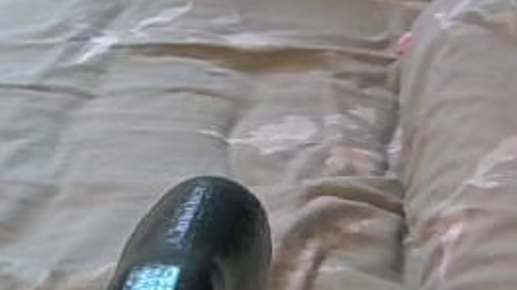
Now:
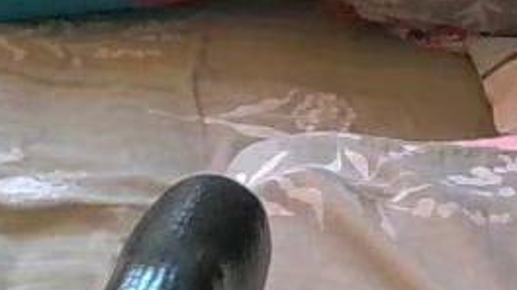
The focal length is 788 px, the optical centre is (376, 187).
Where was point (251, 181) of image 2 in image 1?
[452, 13]
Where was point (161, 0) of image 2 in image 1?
out of view
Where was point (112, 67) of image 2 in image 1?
out of view
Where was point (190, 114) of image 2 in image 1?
out of view
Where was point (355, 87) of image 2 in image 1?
out of view
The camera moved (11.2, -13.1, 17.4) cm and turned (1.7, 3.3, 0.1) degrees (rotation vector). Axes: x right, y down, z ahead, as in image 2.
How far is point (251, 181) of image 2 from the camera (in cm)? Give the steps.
Same point in image 1: (452, 13)
Lens distortion: small
With the camera's turn undone = (452, 13) rotated by (-1.7, -3.3, -0.1) degrees = (406, 38)
Parallax in x = 406 - 251 = 155 px
Pixels from centre = 406 - 376 = 30 px
Depth = (focal length * move right - pixels from centre * move ahead) / parallax = (788 * 11.2 - 30 * 17.4) / 155 = (8825.6 - 522) / 155 = 8303.6 / 155 = 53.6 cm
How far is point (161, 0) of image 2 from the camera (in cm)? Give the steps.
Same point in image 1: out of view, so can't triangulate
Depth ~ 84.7 cm
